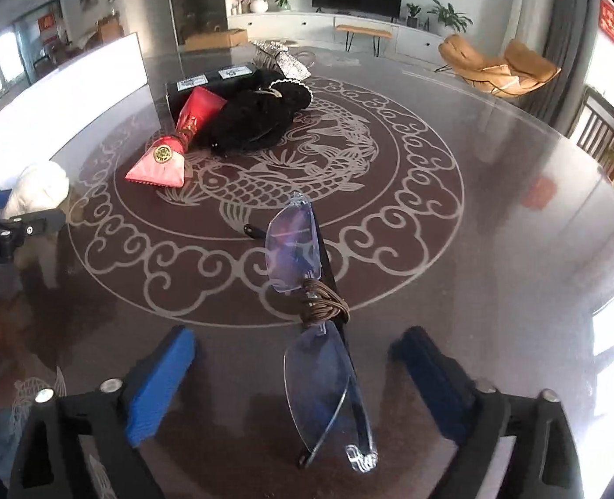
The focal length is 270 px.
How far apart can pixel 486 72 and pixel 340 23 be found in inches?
59.67

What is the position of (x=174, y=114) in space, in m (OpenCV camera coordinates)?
(-0.126, -0.131, 0.217)

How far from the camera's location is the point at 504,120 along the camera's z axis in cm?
29.8

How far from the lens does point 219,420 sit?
101mm

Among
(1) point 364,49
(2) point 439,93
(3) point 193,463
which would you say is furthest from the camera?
(1) point 364,49

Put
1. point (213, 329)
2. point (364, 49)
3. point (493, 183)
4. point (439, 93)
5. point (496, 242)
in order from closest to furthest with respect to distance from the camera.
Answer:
point (213, 329) → point (496, 242) → point (493, 183) → point (439, 93) → point (364, 49)

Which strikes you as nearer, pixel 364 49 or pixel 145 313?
pixel 145 313

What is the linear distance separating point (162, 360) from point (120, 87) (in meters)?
0.413

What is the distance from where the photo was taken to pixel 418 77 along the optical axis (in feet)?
1.179

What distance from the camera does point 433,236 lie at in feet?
0.526

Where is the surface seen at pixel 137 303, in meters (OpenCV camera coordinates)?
(-0.095, 0.030, 0.129)

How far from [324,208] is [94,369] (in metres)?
0.170

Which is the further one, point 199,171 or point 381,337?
point 199,171

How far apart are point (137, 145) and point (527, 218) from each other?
0.373 meters

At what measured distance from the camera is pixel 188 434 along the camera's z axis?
95mm

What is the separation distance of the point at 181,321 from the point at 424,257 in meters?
0.140

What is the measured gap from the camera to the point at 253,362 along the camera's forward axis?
11.8cm

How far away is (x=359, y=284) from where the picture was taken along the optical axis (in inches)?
5.55

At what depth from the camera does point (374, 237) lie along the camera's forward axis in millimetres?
159

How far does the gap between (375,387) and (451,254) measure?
9.5 cm

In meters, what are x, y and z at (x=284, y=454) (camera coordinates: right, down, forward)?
(-0.009, 0.088, 0.092)

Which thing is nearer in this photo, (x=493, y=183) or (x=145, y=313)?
(x=145, y=313)

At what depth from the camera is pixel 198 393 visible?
4.23 inches
